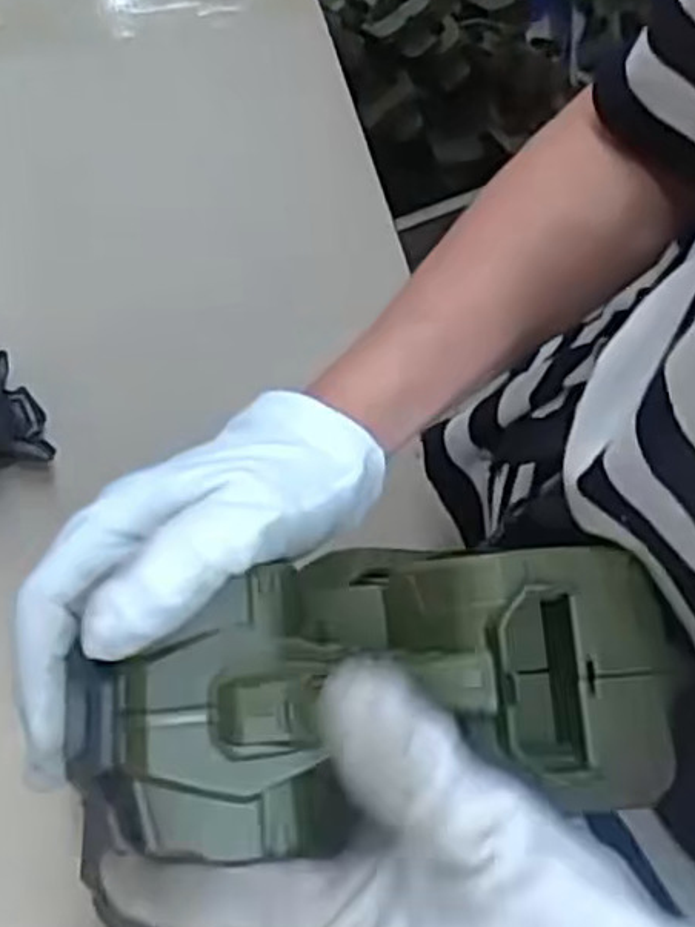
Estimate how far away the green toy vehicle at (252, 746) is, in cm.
30.7
